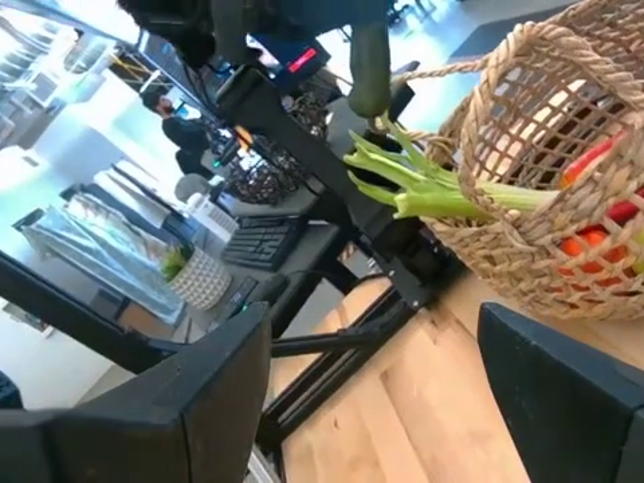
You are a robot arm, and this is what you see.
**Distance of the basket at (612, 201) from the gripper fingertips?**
25 cm

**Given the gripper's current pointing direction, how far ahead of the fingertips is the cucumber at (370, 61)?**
27 cm

